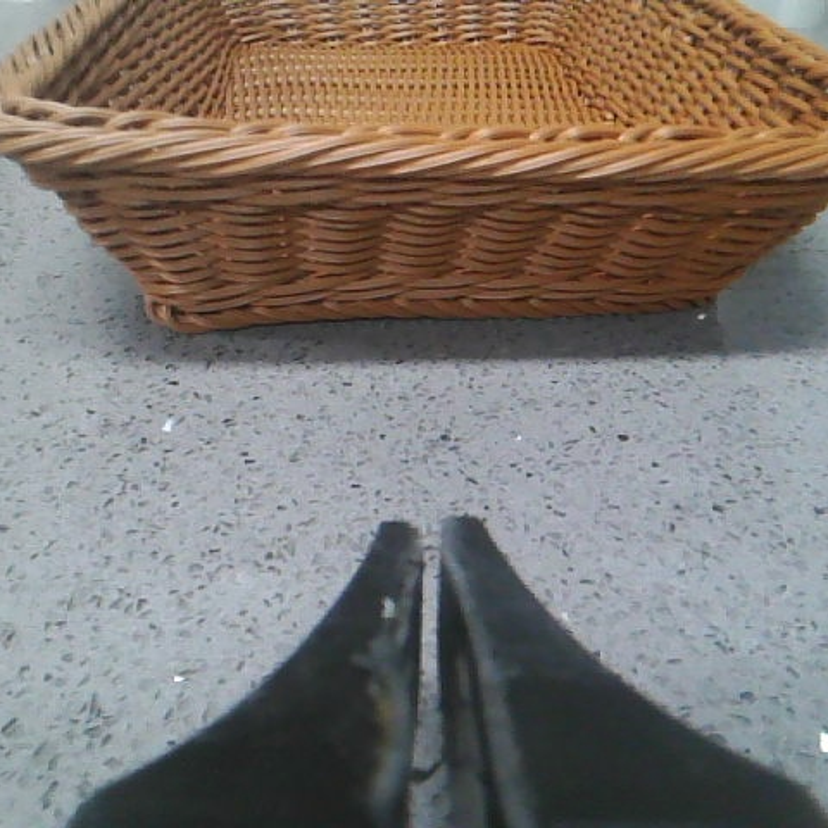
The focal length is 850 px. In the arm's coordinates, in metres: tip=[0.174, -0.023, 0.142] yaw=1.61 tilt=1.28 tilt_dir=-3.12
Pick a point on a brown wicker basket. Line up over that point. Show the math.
Brown wicker basket: at (445, 226)
Spot straight below the gripper: (406, 769)
Error right in the image ≈ 0.005 m
Error up in the image ≈ 0.121 m
Image right, in the arm's axes = (cos(yaw), sin(yaw)) = (cos(1.61), sin(1.61)) = (-0.039, 0.999)
Image up, in the arm's axes = (-sin(yaw), cos(yaw)) = (-0.999, -0.039)
Move = error right × image right + error up × image up = 0.005 × (-0.039, 0.999) + 0.121 × (-0.999, -0.039) = (-0.121, 0.000) m
Target = tip + move = (0.174, -0.023) + (-0.121, 0.000) = (0.053, -0.023) m
Distance to move = √((-0.121)² + 0.000²) = 0.121 m
Lined up already (within 0.02 m)? 0.121 ≥ 0.02, so no
